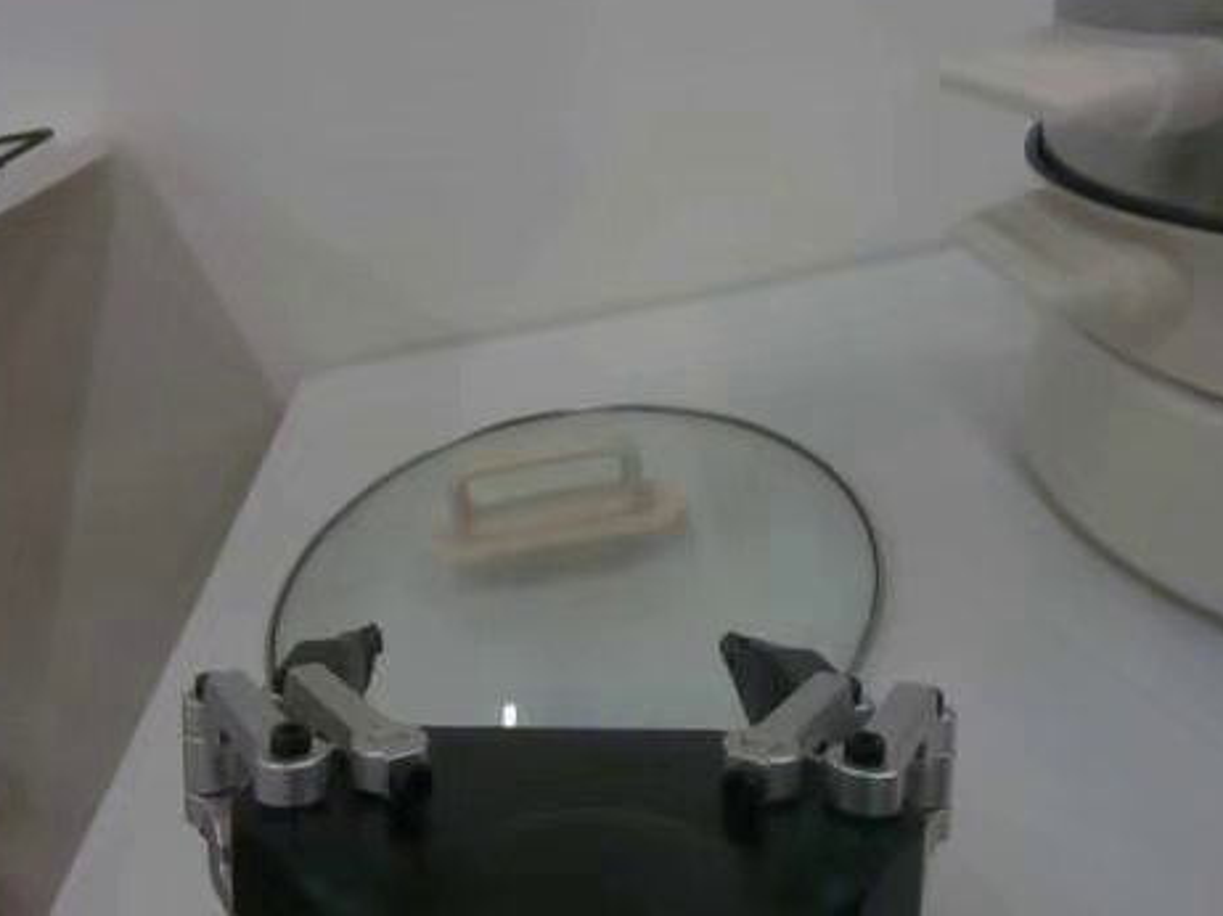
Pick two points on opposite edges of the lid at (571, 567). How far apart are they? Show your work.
True size ≈ 27.8 cm
Edge pixels: (295, 567), (880, 567)
Size in the image = 880 - 295 = 585 px
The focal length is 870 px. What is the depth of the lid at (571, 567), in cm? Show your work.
Depth = focal length · true size / size in the image = 870 · 27.8 / 585 = 41.3 cm
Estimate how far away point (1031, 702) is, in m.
0.299
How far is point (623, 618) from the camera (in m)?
0.372
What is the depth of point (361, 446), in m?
0.544
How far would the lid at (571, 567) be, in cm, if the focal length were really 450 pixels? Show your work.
Depth = focal length · true size / size in the image = 450 · 27.8 / 585 = 21.4 cm
